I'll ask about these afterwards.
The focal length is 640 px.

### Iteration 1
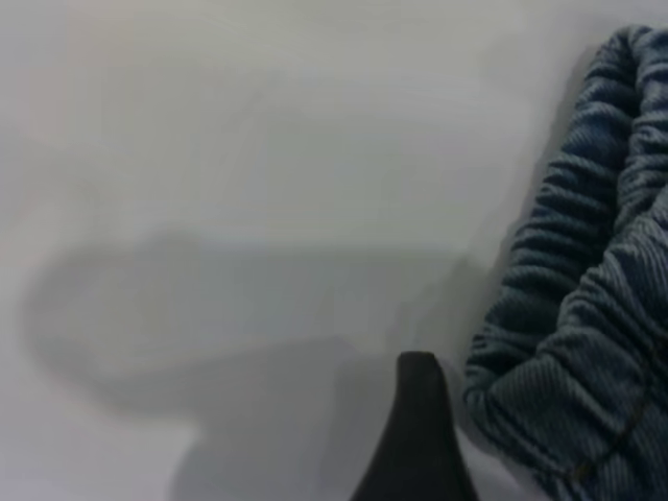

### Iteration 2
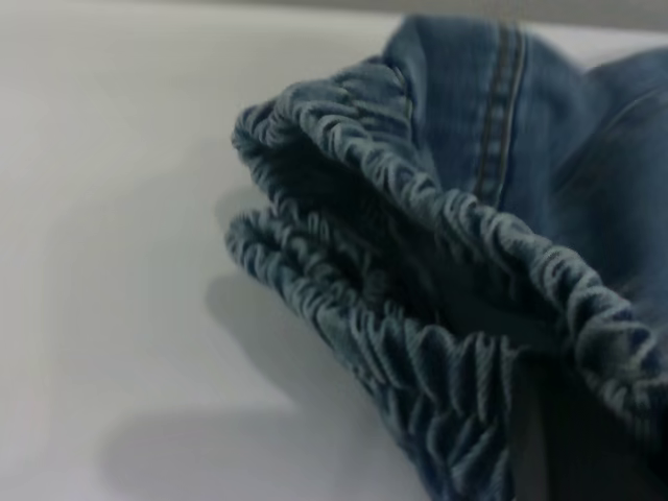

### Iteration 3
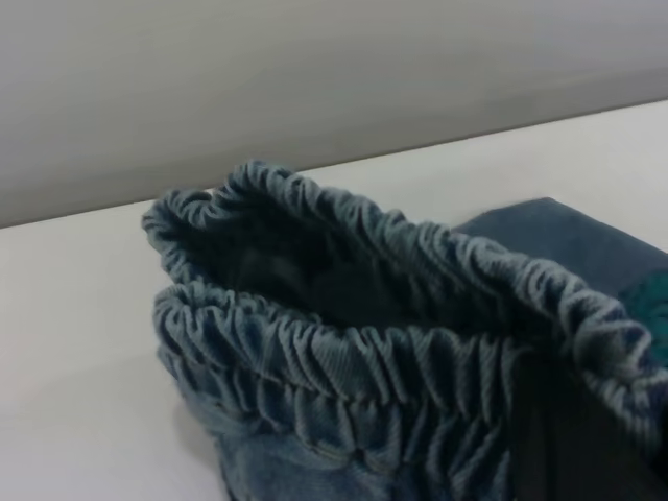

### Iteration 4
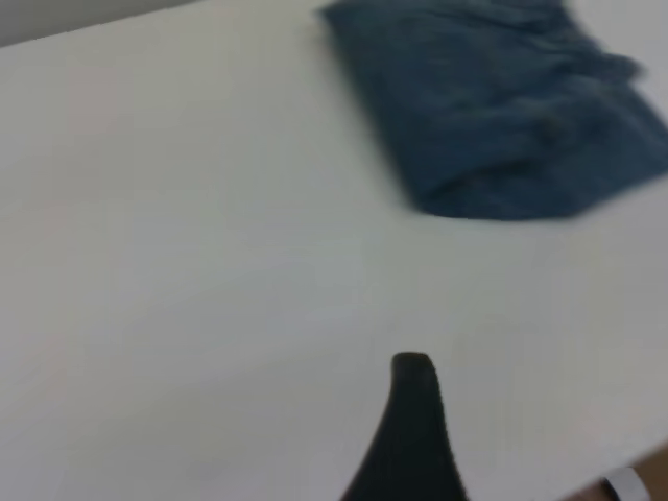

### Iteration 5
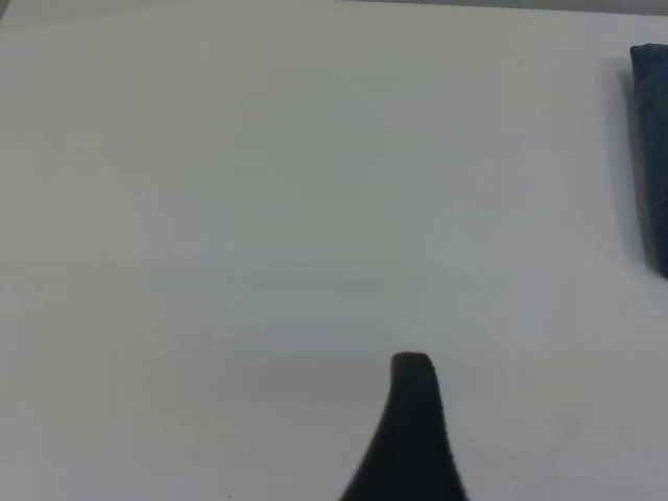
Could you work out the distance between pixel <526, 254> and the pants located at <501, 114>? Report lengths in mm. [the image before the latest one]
roughly 120 mm

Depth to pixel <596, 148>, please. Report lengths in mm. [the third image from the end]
roughly 494 mm

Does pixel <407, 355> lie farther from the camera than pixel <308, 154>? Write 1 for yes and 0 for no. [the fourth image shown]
0

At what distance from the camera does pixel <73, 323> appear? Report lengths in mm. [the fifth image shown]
roughly 478 mm

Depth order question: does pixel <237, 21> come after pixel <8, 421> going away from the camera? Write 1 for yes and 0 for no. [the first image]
1

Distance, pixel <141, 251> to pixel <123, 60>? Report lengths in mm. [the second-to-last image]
roughly 238 mm

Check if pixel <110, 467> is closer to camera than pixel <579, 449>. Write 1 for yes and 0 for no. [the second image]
0

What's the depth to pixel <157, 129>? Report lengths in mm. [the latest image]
roughly 596 mm

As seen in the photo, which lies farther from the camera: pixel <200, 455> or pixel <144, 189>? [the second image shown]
pixel <144, 189>

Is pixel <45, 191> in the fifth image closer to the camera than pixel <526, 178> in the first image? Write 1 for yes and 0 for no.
0

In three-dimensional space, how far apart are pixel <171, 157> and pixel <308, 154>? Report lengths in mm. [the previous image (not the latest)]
roughly 123 mm

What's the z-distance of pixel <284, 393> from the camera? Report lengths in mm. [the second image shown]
roughly 257 mm

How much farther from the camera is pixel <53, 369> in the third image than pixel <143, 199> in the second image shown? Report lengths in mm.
72 mm

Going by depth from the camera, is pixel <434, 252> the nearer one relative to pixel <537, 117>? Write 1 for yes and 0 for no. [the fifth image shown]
1

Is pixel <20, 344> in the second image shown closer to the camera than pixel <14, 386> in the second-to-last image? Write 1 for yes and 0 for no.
1

